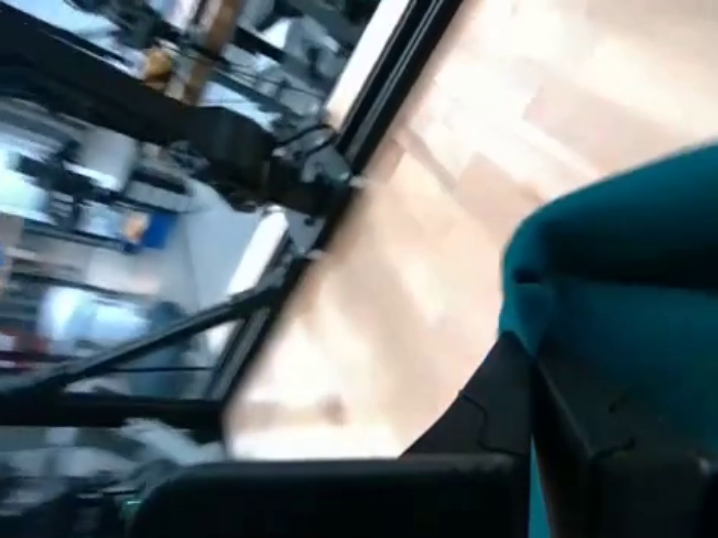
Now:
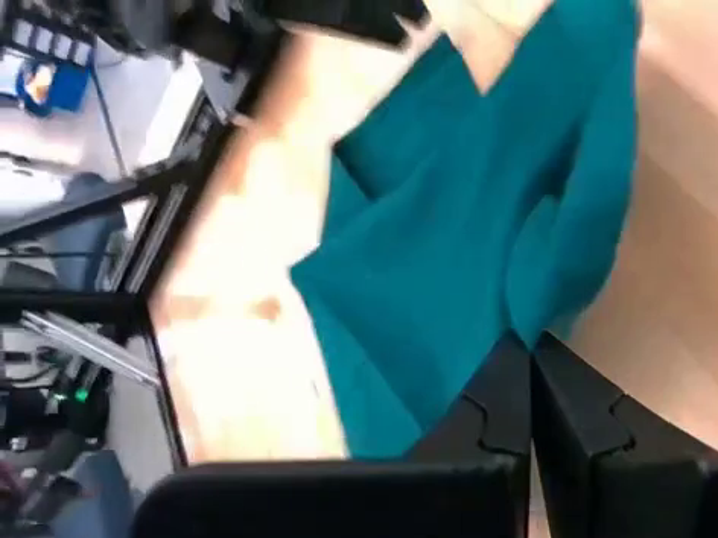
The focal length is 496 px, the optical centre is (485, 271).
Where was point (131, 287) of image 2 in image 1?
[215, 396]
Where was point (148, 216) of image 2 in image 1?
[235, 335]
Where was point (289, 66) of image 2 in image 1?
[357, 214]
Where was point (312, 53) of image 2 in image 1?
[376, 205]
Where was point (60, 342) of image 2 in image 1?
[148, 446]
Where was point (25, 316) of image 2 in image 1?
[129, 421]
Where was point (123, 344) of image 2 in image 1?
[201, 448]
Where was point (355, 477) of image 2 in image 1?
on the gripper
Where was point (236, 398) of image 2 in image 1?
hidden
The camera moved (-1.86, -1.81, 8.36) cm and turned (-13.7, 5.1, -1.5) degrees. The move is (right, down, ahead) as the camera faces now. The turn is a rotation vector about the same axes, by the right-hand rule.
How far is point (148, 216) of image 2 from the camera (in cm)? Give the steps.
Same point in image 1: (235, 335)
Lens distortion: small
Corrected for the turn = (235, 335) rotated by (13.7, -5.1, 1.5) degrees = (177, 208)
Shift in x = 177 - 148 = 29 px
Pixels from centre = 177 - 485 = -308 px
Depth = (focal length * move right - pixels from centre * move ahead) / shift = (496 * (-1.86) - (-308) * 8.36) / 29 = (-922.56 - (-2574.88)) / 29 = 1652.32 / 29 = 57.0 cm
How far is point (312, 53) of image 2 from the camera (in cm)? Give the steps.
Same point in image 1: (376, 205)
Lens distortion: small
Corrected for the turn = (376, 205) rotated by (13.7, -5.1, 1.5) degrees = (323, 71)
Shift in y = 71 - 53 = 18 px
Pixels from centre = 71 - 271 = -200 px
Depth = (focal length * move down - pixels from centre * move ahead) / shift = (496 * (-1.81) - (-200) * 8.36) / 18 = (-897.76 - (-1672)) / 18 = 774.24 / 18 = 43.0 cm
